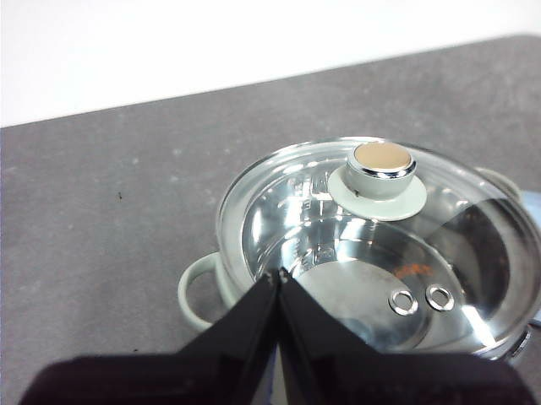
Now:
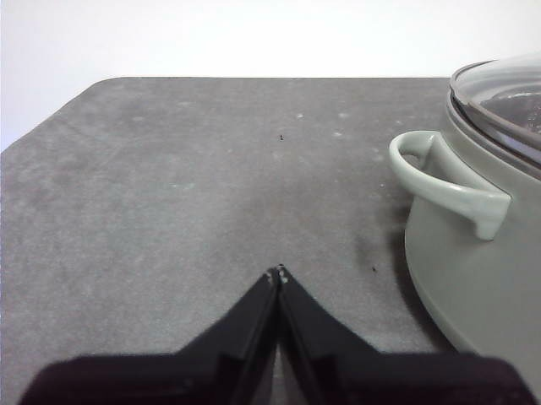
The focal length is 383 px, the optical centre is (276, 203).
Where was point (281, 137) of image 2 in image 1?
[119, 196]
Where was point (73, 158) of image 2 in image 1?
out of view
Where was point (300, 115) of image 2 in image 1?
[136, 159]
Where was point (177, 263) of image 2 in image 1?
hidden
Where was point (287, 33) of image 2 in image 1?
[104, 65]
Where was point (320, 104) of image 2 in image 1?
[154, 140]
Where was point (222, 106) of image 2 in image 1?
[53, 164]
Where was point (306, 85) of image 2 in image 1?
[138, 115]
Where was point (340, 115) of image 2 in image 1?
[174, 152]
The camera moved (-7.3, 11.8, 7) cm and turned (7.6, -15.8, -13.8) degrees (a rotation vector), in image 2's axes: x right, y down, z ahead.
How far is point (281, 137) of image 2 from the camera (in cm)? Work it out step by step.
Match in image 1: (119, 196)
Lens distortion: small
With the camera's turn undone = (119, 196) rotated by (-7.6, 15.8, 13.8) degrees = (231, 223)
Parallax in y = 223 - 137 = 86 px
Pixels from centre = 223 - 203 = 20 px
Depth = (focal length * move down - pixels from centre * move ahead) / parallax = (383 * 11.8 - 20 * 7) / 86 = (4519.4 - 140) / 86 = 4379.4 / 86 = 50.9 cm
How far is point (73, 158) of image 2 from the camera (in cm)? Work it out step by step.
Match in image 1: out of view, so can't triangulate
Depth by eye ≈ 46.2 cm
